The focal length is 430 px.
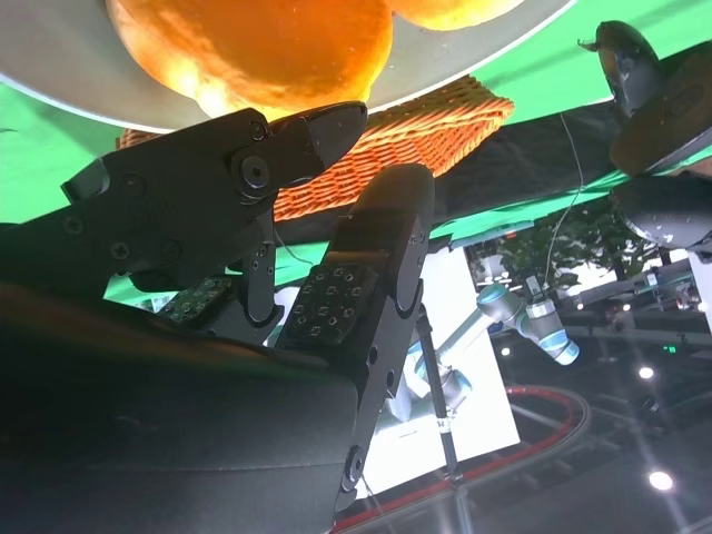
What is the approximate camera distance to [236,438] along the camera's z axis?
0.08m

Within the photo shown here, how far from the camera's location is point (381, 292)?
0.14 m

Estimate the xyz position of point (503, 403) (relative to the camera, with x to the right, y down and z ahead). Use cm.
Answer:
(61.0, 58.7, 184.1)

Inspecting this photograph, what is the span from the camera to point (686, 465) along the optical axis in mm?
2909

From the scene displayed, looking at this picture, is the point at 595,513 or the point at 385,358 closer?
the point at 385,358

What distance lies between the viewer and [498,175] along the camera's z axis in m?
0.88

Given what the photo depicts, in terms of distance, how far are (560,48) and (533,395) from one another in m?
4.83

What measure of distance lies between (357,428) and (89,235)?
7.9 cm

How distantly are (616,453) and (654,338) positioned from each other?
1422 millimetres

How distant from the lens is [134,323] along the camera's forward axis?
0.07m

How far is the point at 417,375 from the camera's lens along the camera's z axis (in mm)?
1629

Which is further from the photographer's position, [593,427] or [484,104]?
[593,427]

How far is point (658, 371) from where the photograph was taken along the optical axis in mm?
4005

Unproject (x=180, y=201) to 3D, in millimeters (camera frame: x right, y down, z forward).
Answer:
(-42, -15, 100)

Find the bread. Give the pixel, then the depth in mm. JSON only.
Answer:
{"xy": [257, 46], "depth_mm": 146}

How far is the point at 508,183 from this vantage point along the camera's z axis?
878mm

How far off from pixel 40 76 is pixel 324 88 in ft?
0.29

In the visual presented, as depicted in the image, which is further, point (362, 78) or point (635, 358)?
point (635, 358)
